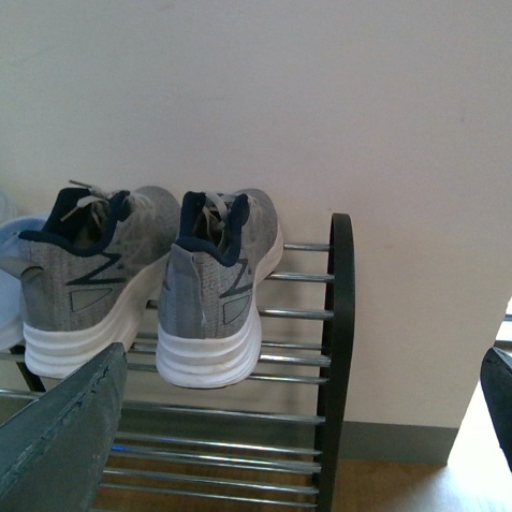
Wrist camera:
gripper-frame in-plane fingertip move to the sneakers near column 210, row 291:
5.0 cm to the left / 10.2 cm down
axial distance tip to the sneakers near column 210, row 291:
17.9 cm
